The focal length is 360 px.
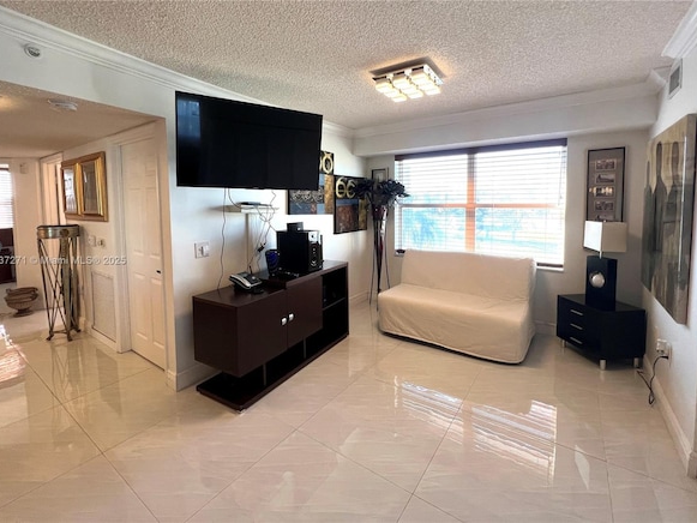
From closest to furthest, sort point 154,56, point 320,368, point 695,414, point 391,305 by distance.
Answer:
point 695,414 → point 154,56 → point 320,368 → point 391,305

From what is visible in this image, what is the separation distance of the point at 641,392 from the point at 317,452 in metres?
2.43

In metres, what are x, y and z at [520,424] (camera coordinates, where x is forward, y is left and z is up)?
(2.32, -1.13, -1.07)

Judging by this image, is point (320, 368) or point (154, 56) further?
point (320, 368)

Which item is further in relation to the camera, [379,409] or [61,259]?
[61,259]

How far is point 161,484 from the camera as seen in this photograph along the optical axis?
188 cm

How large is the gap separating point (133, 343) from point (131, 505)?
2116 millimetres

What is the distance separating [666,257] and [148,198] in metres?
3.89

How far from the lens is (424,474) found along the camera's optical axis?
1.90 m

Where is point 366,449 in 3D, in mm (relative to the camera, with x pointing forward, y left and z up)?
(2113, -109, -1113)

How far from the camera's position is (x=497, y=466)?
6.42 feet

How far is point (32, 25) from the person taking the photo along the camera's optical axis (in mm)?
1908

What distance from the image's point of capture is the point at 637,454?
1.99m

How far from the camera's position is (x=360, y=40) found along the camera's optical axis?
7.00 feet

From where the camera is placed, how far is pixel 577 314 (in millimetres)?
3179

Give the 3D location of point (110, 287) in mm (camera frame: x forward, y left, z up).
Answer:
(3652, 2387, -260)

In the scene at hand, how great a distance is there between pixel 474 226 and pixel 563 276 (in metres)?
1.11

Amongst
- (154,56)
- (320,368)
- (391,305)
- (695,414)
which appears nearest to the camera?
(695,414)

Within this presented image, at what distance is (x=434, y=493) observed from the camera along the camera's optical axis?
69.9 inches

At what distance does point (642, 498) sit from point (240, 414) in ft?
7.63

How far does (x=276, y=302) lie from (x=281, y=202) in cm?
131

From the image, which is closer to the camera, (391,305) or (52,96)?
(52,96)

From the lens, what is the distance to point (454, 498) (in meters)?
1.74
